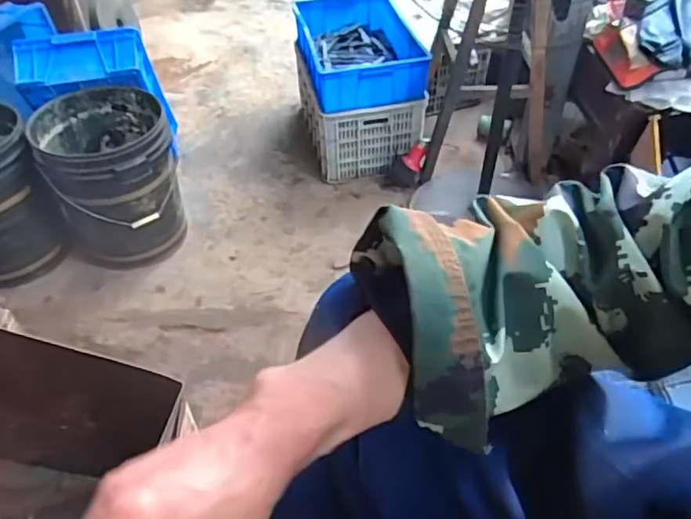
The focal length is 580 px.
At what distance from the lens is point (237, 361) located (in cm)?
151.1

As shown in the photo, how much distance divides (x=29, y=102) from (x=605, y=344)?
6.062 feet

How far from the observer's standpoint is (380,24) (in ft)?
7.32

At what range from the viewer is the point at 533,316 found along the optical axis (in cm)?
32.0

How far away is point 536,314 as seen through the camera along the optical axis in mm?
319

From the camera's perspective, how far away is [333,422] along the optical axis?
316 mm

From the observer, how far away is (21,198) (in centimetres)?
160.1

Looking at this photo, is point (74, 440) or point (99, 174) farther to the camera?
point (99, 174)

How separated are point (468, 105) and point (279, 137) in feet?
2.45

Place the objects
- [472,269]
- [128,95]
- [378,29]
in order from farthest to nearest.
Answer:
[378,29], [128,95], [472,269]

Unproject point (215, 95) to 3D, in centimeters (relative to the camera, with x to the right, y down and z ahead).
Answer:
(-58.6, -73.7, 259.7)

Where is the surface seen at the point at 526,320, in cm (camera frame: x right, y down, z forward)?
(10.1, 3.4, 32.2)

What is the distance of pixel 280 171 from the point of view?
2.14 m

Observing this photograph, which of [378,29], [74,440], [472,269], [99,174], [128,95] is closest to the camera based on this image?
[472,269]

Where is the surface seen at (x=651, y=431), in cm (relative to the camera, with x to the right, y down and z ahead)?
(20.6, 11.6, 39.0)

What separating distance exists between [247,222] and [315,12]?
0.85 m

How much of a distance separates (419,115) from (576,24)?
1.749 feet

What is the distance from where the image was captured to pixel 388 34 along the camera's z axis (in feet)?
7.33

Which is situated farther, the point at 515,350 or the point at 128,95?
the point at 128,95

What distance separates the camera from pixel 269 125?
238.8 cm

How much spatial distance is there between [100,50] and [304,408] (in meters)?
1.72

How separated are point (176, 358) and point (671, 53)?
1.48m

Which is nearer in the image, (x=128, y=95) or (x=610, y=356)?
(x=610, y=356)
